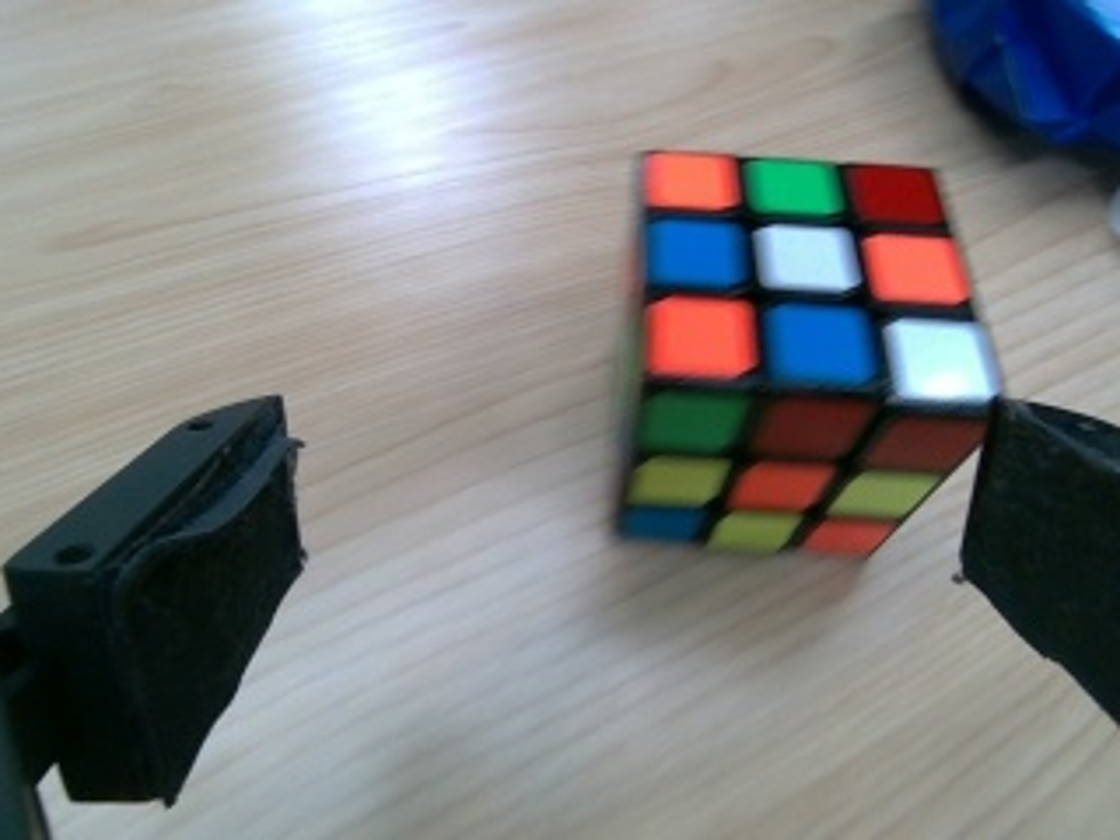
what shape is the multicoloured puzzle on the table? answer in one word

cube

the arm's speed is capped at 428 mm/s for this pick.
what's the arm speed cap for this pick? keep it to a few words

428 mm/s

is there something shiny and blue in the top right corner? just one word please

yes

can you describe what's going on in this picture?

a scrambled rubik's cube sits on a light wood-grain surface, close to the right-hand jaw of a black gripper. the gripper's jaws are open at the left and right edges, and part of a shiny, crinkled blue object shows in the top right corner. the image is a bit blurry.

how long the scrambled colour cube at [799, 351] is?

3 inches.

